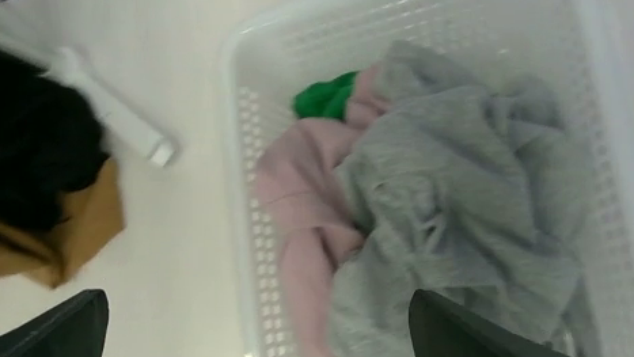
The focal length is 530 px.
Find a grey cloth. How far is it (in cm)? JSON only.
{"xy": [464, 183], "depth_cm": 30.5}
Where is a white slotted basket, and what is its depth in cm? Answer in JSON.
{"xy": [509, 4], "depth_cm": 40.2}
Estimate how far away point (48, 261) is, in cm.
55.1
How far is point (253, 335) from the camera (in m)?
0.389
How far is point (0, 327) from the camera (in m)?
0.619
